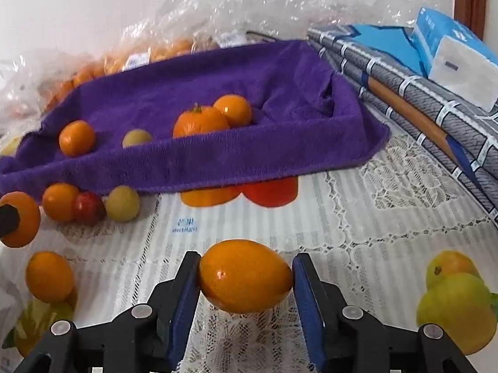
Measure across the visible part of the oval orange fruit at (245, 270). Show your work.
Real span ≈ 3.1 cm
Endpoints: (245, 239), (245, 314)
Span in the image = 314 - 239 = 75 px
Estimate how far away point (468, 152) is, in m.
0.147
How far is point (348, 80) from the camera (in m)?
0.260
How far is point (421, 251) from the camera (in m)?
0.134
